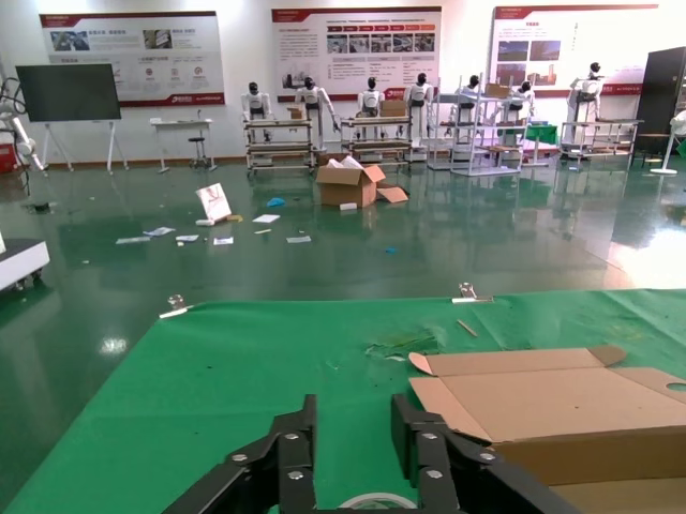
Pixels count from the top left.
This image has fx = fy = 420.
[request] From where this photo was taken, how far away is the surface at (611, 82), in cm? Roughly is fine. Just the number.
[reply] 576
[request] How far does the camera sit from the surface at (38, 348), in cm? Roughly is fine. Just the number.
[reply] 188
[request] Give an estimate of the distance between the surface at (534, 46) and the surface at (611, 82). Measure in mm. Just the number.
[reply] 1204
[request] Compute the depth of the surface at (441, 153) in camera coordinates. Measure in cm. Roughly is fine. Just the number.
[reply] 587
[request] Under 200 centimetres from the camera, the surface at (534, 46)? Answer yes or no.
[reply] No
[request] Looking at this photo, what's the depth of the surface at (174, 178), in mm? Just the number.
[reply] 5483
